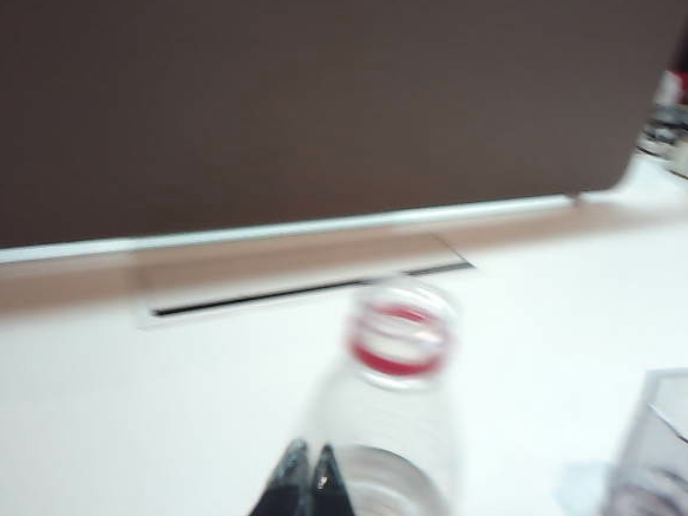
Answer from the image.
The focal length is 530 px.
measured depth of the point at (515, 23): 0.644 m
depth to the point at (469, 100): 0.685 m
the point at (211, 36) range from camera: 0.533 m
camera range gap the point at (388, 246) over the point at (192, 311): 0.167 m
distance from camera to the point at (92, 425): 0.404 m
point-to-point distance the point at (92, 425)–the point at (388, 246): 0.413 m
